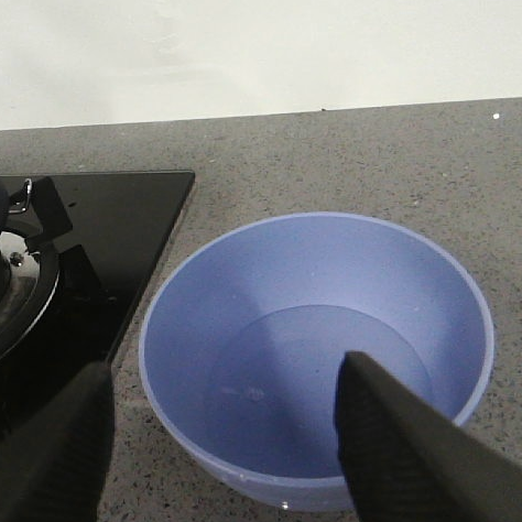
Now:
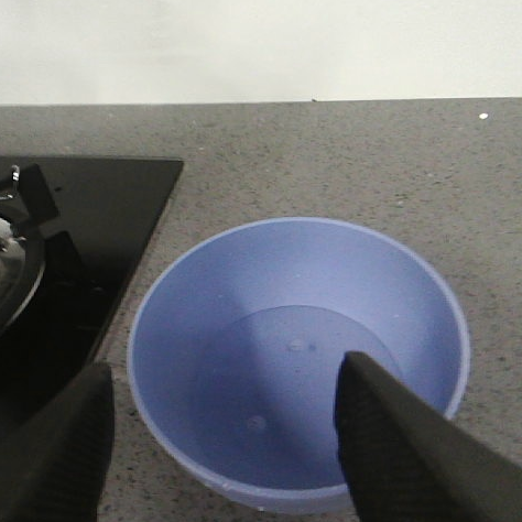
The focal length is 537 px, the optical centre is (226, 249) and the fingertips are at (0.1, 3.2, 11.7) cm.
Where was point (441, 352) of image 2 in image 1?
[465, 346]
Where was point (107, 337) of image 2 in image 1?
[122, 345]
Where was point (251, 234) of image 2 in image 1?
[262, 231]
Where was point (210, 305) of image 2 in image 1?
[224, 306]
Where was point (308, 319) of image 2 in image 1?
[326, 318]
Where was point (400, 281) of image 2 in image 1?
[420, 274]
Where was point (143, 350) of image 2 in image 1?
[155, 352]
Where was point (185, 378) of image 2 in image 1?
[200, 380]
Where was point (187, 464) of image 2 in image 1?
[201, 455]
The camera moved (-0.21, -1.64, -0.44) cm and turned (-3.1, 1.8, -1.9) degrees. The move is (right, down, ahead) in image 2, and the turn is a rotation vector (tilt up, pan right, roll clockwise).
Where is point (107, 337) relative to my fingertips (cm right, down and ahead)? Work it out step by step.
Same point in image 1: (122, 345)
Lens distortion: small
Corrected for the turn = (122, 345) rotated by (3.1, -1.8, 1.9) degrees = (103, 312)
Shift in y = 312 - 337 = -25 px
Pixels from centre = 312 - 249 = 63 px
Depth = (focal length × move down - pixels from centre × move ahead) / shift = (537 × (-1.64) - 63 × (-0.44)) / (-25) = (-880.68 - (-27.72)) / (-25) = -852.96 / (-25) = 34.1 cm
Right of the camera = (x - centre x) × depth / focal length = (107 - 226) × 34.1 / 537 = -7.6 cm
Down from the camera = (y - centre y) × depth / focal length = (337 - 249) × 34.1 / 537 = 5.6 cm
From the fingertips = (right, down, depth) - fingertips = (-7.6, 5.6, 34.1) - (0.1, 3.2, 11.7) = (-7.7, 2.4, 22.4) cm
If I closed now, would that point be between the fingertips? no
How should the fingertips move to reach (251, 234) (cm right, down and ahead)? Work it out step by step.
Same point in image 1: (262, 231)
Lens distortion: small
Corrected for the turn = (262, 231) rotated by (3.1, -1.8, 1.9) degrees = (246, 203)
Shift in y = 203 - 234 = -31 px
Pixels from centre = 203 - 249 = -46 px
Depth = (focal length × move down - pixels from centre × move ahead) / shift = (537 × (-1.64) - (-46) × (-0.44)) / (-31) = (-880.68 - 20.24) / (-31) = -900.92 / (-31) = 29.1 cm
Right of the camera = (x - centre x) × depth / focal length = (251 - 226) × 29.1 / 537 = 1.4 cm
Down from the camera = (y - centre y) × depth / focal length = (234 - 249) × 29.1 / 537 = -0.8 cm
From the fingertips = (right, down, depth) - fingertips = (1.4, -0.8, 29.1) - (0.1, 3.2, 11.7) = (1.3, -4.0, 17.4) cm
If I closed now, would that point be between the fingertips? no
